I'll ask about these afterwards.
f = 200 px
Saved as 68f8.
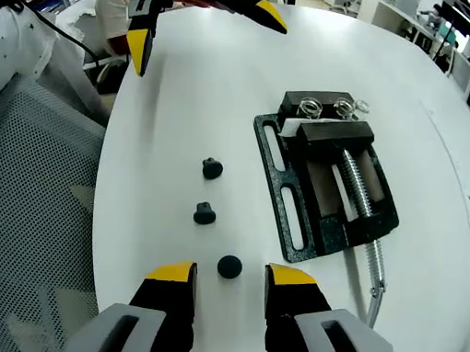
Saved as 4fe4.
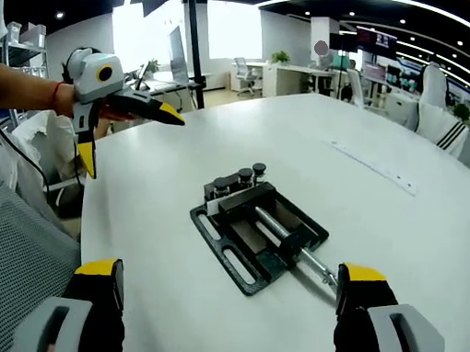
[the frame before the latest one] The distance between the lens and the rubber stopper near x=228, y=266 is 14.5 centimetres.
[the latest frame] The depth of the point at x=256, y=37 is 418.3 centimetres.
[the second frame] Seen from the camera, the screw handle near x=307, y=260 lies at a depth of 18.0 centimetres.
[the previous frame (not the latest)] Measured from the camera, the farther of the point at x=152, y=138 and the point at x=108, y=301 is the point at x=152, y=138.
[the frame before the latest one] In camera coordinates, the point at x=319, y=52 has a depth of 28.0 centimetres.
